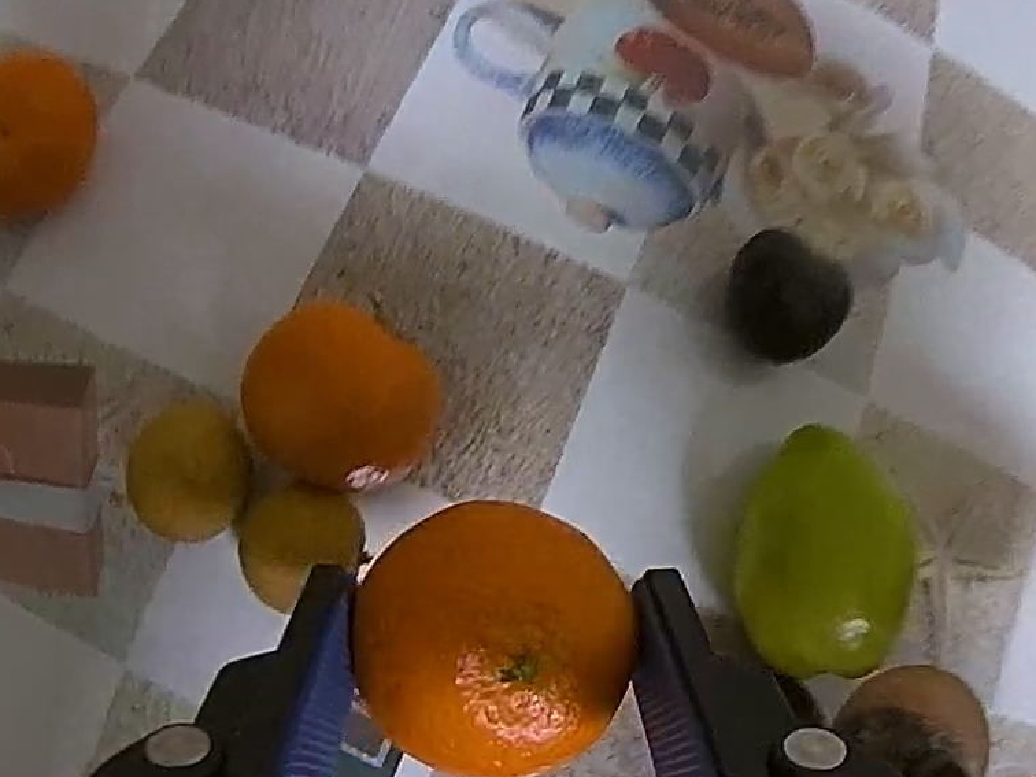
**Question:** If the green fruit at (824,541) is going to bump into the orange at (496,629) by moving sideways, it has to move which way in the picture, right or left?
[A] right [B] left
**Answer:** B

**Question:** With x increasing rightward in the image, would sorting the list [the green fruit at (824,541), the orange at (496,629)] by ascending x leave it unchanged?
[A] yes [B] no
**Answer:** B

